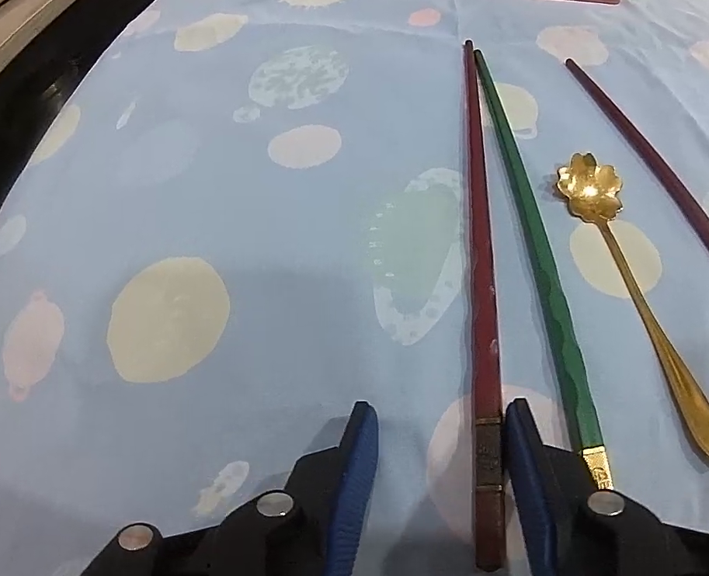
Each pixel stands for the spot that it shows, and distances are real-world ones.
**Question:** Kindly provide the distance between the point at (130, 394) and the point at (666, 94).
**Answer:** About 0.274 m

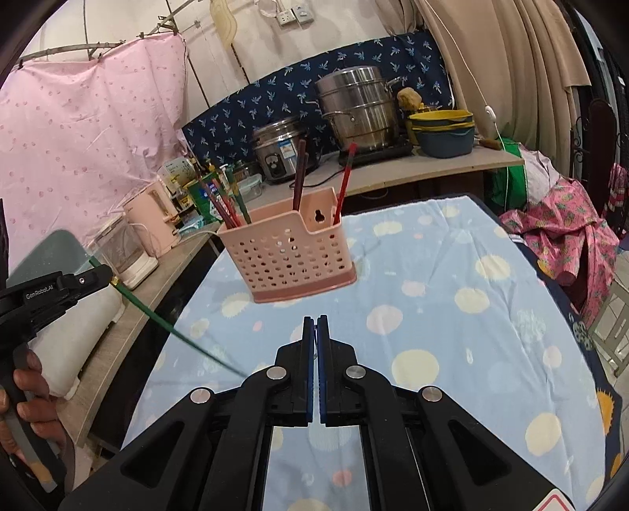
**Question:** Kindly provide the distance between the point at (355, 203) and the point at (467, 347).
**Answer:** About 0.596 m

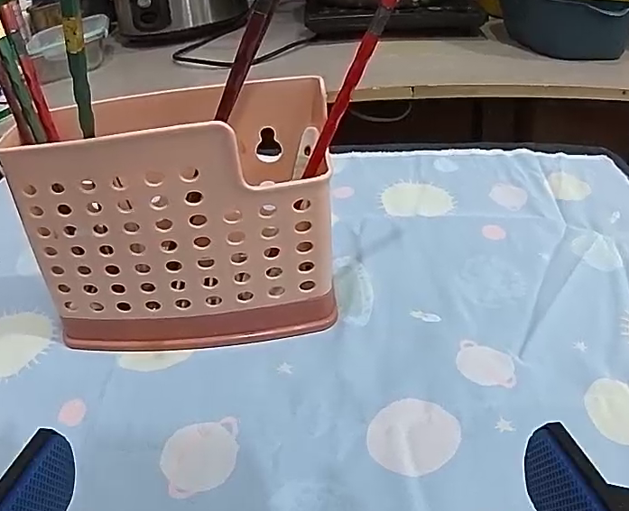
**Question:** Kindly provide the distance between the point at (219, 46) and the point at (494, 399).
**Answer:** About 0.734 m

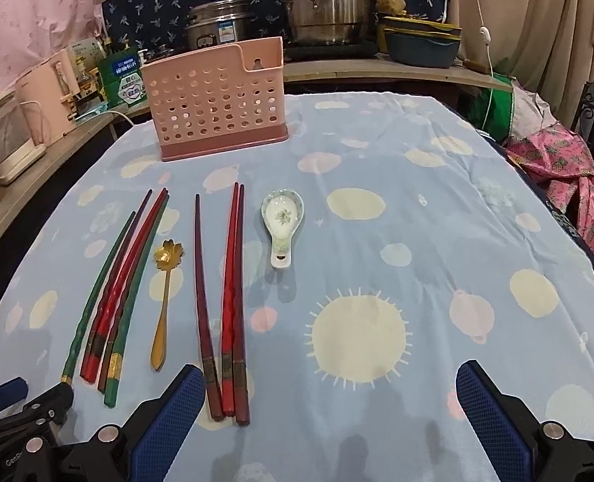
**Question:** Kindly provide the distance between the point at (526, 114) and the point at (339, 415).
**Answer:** About 1.041 m

